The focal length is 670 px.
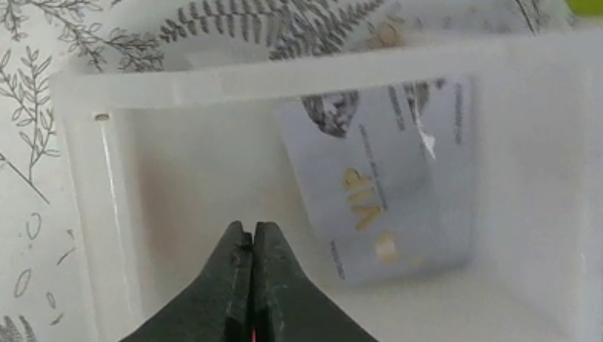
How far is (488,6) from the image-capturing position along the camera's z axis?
287 millimetres

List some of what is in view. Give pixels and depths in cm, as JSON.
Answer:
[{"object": "grey card", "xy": [389, 191], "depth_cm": 28.5}, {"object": "white tray", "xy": [97, 191], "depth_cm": 22.2}]

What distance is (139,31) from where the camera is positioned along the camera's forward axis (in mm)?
252

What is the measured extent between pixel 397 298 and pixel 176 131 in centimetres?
11.5

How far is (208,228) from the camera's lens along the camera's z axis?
0.276 metres

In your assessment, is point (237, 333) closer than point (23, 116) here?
Yes

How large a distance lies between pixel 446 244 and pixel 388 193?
3.6cm

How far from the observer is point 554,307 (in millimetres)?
255

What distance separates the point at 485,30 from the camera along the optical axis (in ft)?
0.950

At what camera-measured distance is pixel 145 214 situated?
268 mm

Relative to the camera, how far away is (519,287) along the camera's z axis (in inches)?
10.78

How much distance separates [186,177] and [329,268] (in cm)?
7.4

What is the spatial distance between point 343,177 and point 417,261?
0.164 ft

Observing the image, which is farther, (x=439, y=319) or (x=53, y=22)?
(x=439, y=319)

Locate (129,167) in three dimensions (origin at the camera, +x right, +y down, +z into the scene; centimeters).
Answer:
(-6.8, -0.2, 26.1)

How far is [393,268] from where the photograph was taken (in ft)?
0.955

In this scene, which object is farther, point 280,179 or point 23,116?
point 280,179

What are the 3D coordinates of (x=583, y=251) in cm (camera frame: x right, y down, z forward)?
(9.7, 2.8, 23.6)
